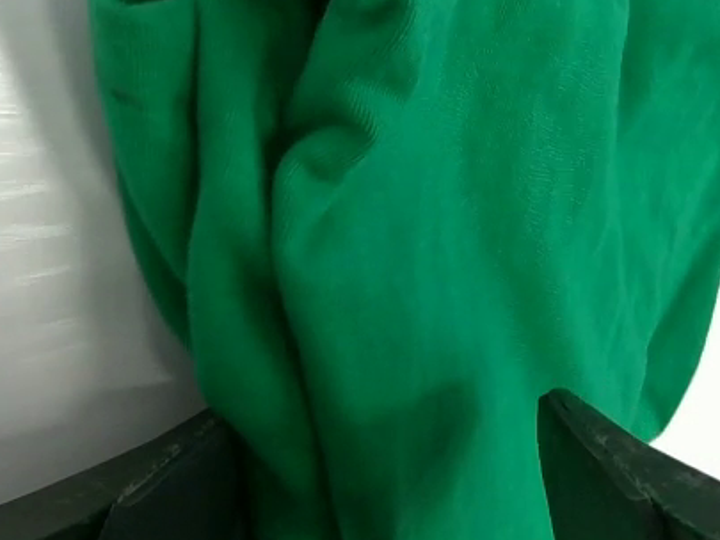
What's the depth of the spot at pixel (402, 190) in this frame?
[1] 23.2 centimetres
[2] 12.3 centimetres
[2]
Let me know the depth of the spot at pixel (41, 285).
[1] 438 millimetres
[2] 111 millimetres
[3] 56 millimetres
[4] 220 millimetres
[2]
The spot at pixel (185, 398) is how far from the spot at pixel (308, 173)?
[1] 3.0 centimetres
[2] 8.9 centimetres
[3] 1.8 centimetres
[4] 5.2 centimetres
[4]
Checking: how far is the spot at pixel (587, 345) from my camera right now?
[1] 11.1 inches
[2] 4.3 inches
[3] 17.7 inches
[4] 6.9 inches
[4]
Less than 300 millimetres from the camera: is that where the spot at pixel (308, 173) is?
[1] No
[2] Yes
[2]
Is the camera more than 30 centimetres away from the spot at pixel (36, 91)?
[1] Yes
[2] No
[2]
